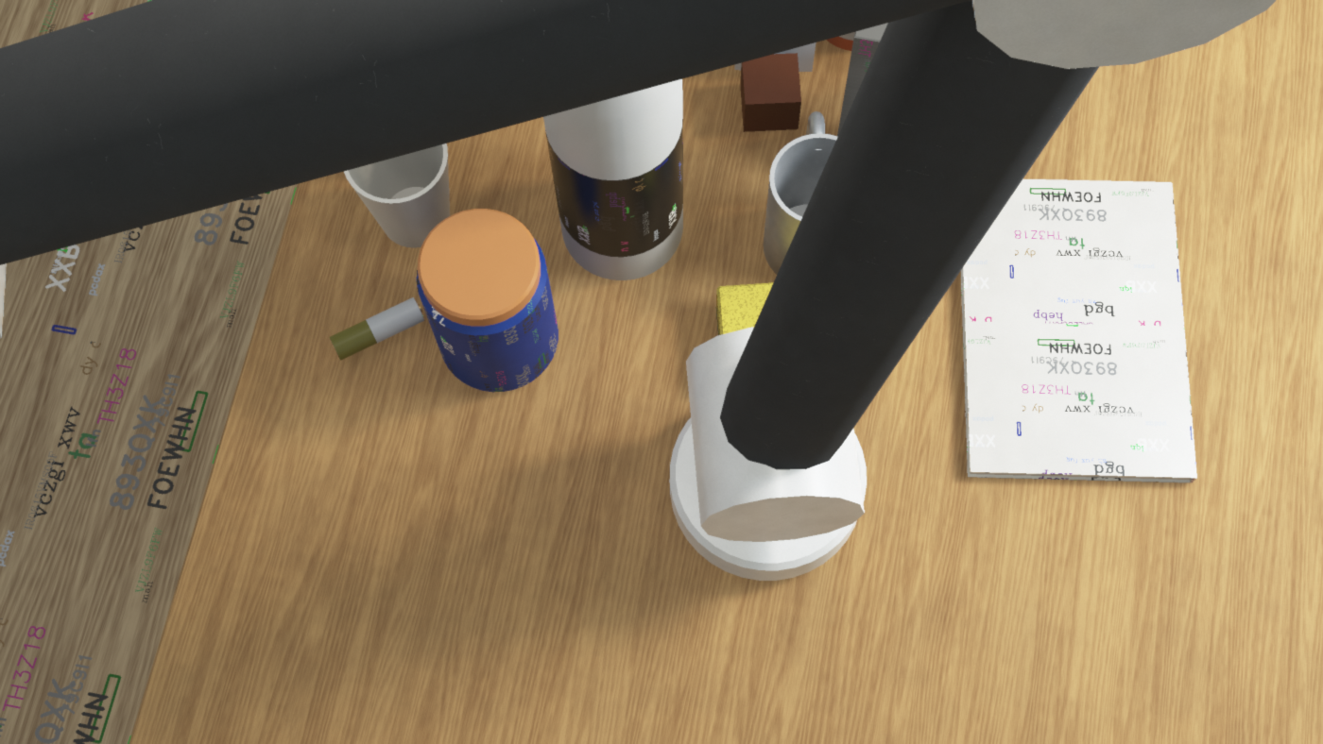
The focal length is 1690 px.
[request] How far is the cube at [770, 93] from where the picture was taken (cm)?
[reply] 121.0
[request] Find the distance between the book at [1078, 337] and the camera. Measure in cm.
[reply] 117.0
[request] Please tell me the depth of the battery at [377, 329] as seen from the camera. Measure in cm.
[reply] 117.5
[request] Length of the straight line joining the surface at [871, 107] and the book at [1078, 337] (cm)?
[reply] 55.8
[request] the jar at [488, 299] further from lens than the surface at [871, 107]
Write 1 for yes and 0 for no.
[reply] 1
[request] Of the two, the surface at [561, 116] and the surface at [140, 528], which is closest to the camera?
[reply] surface at [561, 116]
